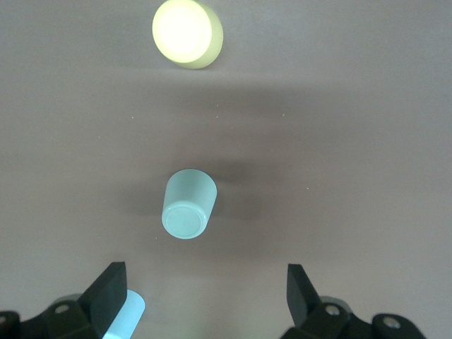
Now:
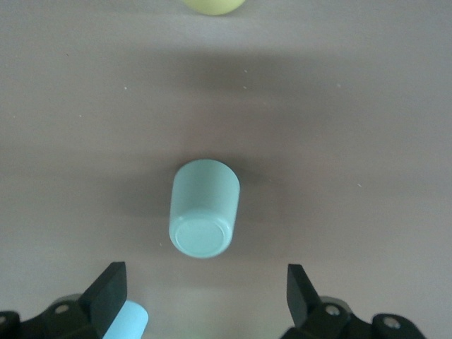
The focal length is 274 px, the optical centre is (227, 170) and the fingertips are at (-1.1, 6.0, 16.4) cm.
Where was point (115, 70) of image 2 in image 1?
[125, 105]
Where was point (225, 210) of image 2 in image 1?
[203, 203]
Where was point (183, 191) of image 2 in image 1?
[173, 190]
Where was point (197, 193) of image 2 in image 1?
[183, 190]
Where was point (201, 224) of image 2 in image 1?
[185, 212]
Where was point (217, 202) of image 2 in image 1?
[197, 197]
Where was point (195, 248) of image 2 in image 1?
[180, 232]
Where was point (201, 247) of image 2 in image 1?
[184, 230]
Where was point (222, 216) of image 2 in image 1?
[200, 208]
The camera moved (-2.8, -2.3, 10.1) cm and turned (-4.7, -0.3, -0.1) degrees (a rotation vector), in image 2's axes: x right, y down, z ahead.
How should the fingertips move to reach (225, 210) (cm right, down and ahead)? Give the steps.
Match in image 1: (203, 203)
Lens distortion: small
Without the rotation = (203, 203) rotated by (4.7, 0.3, 0.1) degrees = (205, 180)
Parallax in y = 180 − 210 = -30 px
Pixels from centre = 180 − 170 = 10 px
Depth = (focal length × move down − pixels from centre × move ahead) ÷ parallax = (274 × (-2.3) − 10 × 10.1) ÷ (-30) = (-630.2 − 101) ÷ (-30) = -731.2 ÷ (-30) = 24.4 cm
Right of the camera = (x − centre x) × depth ÷ focal length = (225 − 227) × 24.4 ÷ 274 = -0.2 cm
Down from the camera = (y − centre y) × depth ÷ focal length = (210 − 170) × 24.4 ÷ 274 = 3.6 cm
From the fingertips = (right, down, depth) − fingertips = (-0.2, 3.6, 24.4) − (-1.1, 6.0, 16.4) = (0.9, -2.4, 8.0) cm
Between the fingers? no
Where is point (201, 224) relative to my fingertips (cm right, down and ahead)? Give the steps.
Match in image 1: (185, 212)
Lens distortion: small
Without the rotation = (185, 212) rotated by (4.7, 0.3, 0.1) degrees = (187, 189)
Parallax in y = 189 − 224 = -35 px
Pixels from centre = 189 − 170 = 19 px
Depth = (focal length × move down − pixels from centre × move ahead) ÷ parallax = (274 × (-2.3) − 19 × 10.1) ÷ (-35) = (-630.2 − 191.9) ÷ (-35) = -822.1 ÷ (-35) = 23.5 cm
Right of the camera = (x − centre x) × depth ÷ focal length = (201 − 227) × 23.5 ÷ 274 = -2.2 cm
Down from the camera = (y − centre y) × depth ÷ focal length = (224 − 170) × 23.5 ÷ 274 = 4.6 cm
From the fingertips = (right, down, depth) − fingertips = (-2.2, 4.6, 23.5) − (-1.1, 6.0, 16.4) = (-1.1, -1.4, 7.1) cm
Between the fingers? no
